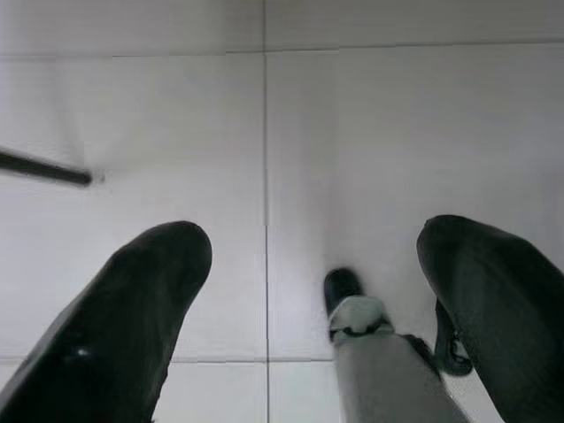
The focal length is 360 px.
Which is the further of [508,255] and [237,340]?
[237,340]

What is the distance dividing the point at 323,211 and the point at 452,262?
547 millimetres

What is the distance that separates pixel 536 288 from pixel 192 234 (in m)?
0.076

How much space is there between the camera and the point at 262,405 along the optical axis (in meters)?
0.626

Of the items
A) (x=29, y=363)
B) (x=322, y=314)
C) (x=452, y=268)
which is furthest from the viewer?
(x=322, y=314)

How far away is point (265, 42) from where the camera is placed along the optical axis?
657 mm

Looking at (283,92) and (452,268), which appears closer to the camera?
(452,268)

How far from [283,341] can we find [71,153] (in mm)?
512

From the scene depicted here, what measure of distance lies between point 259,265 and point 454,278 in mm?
553

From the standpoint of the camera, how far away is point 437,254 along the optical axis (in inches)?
3.50

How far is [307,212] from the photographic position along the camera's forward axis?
0.629m

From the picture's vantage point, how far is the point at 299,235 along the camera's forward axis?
63.1 centimetres

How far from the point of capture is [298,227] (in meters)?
0.631

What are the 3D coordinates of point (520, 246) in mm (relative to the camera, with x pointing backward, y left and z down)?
(-71, -47, 7)

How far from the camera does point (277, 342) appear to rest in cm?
62.2

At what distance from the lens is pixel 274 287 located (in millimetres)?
626

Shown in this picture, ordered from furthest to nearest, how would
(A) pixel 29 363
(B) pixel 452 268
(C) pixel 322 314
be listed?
1. (C) pixel 322 314
2. (B) pixel 452 268
3. (A) pixel 29 363

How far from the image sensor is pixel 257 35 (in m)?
0.658

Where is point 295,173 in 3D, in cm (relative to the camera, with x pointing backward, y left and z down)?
(-62.9, -2.4, -6.8)

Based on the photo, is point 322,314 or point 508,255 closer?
point 508,255

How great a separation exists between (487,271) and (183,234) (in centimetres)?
6.9

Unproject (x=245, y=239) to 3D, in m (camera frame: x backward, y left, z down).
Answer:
(-0.628, 0.063, 0.048)
